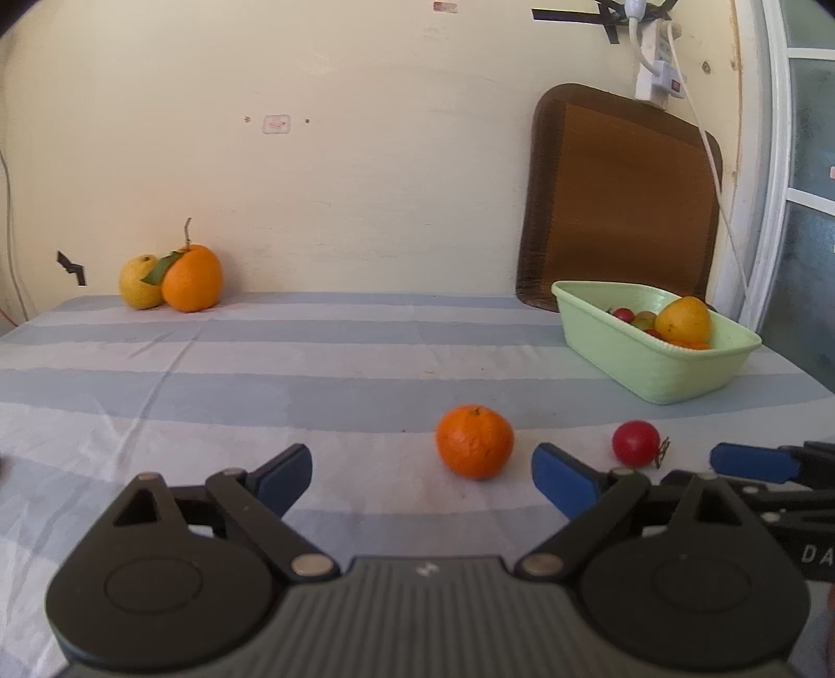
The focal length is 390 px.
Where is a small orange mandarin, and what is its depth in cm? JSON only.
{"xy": [475, 441], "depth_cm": 18.0}
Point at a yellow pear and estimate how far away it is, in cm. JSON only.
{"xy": [136, 283], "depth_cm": 36.1}
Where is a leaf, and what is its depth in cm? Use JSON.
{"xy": [160, 269], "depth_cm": 36.1}
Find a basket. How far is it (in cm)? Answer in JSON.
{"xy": [652, 359], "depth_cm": 24.3}
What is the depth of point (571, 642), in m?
0.04
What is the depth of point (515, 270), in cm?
52.3
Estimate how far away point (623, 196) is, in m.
0.47
